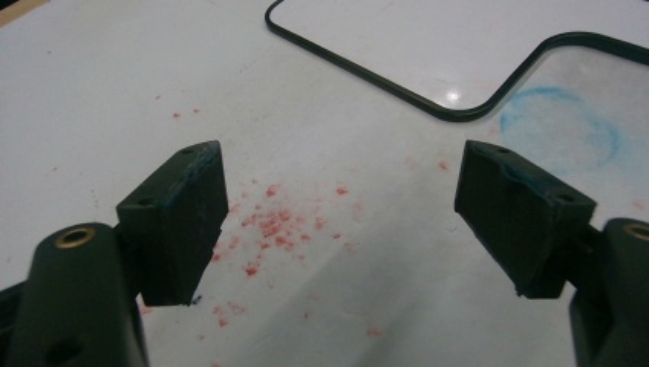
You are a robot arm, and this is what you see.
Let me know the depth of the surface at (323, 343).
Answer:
116 mm
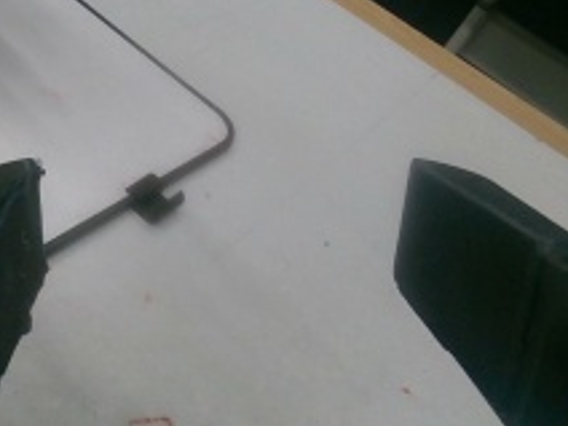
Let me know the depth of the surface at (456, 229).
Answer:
92 mm
